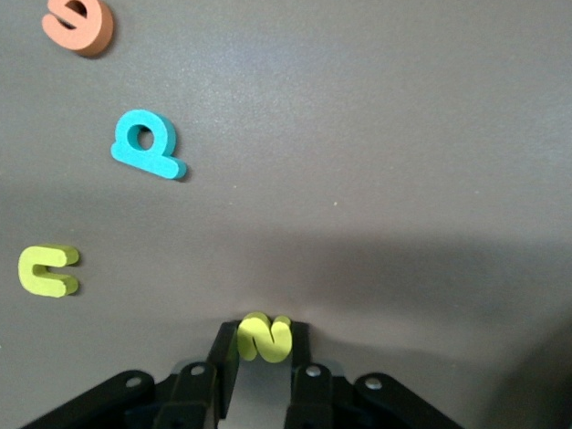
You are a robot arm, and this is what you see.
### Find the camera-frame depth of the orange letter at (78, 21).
0.147 metres, roughly.

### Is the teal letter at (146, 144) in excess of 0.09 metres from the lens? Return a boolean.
true

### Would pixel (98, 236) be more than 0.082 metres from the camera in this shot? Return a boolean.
true

